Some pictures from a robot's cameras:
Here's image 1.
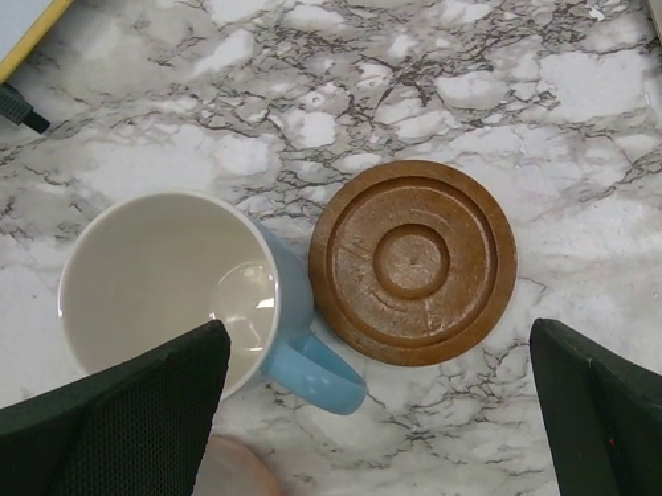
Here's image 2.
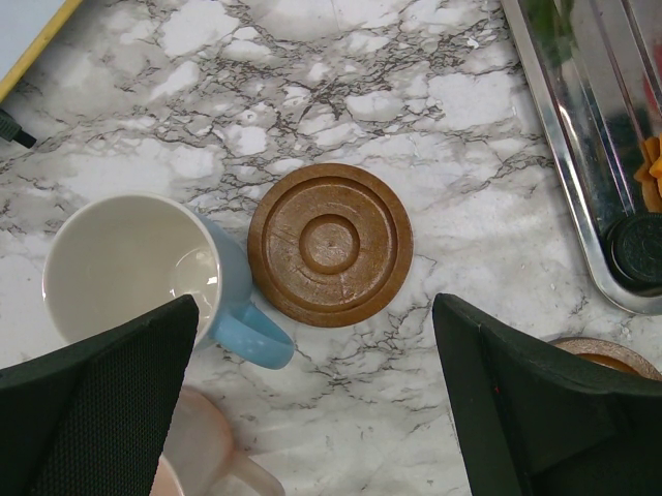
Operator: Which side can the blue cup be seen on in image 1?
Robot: left
